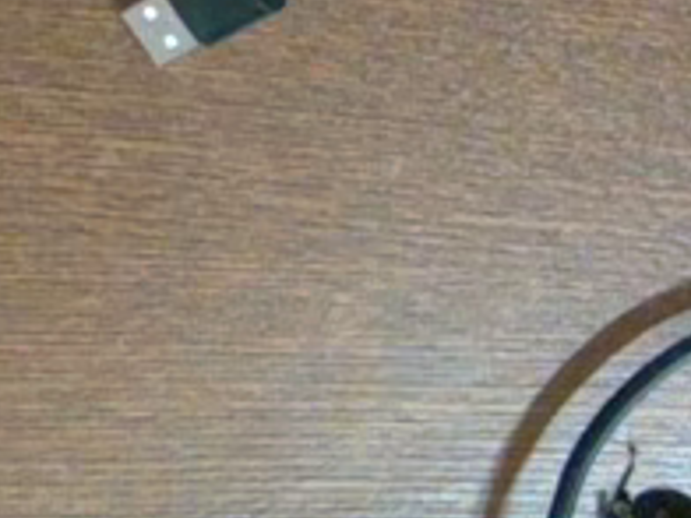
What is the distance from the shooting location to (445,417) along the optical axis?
0.229m

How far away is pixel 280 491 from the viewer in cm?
22.3

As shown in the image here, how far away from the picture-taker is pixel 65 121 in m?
0.196

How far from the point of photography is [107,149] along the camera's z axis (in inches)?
7.86

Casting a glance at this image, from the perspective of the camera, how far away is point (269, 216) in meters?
0.211

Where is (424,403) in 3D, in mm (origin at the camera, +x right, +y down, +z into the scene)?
(13, 27, 227)

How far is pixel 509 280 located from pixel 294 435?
49 millimetres

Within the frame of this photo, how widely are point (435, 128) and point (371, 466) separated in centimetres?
6.5

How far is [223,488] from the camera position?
0.719 ft

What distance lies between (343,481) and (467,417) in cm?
2.6

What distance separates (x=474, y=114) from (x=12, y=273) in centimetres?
8.9

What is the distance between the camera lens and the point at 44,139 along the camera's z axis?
0.196 meters

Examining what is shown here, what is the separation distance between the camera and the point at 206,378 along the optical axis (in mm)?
214

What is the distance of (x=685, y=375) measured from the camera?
0.790 ft

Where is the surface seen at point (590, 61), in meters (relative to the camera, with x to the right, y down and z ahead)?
(0.044, -0.037, 0.222)

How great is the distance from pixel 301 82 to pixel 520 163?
0.044 m

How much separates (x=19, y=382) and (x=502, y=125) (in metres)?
0.100

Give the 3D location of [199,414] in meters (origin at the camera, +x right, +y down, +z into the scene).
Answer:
(-0.028, 0.029, 0.215)
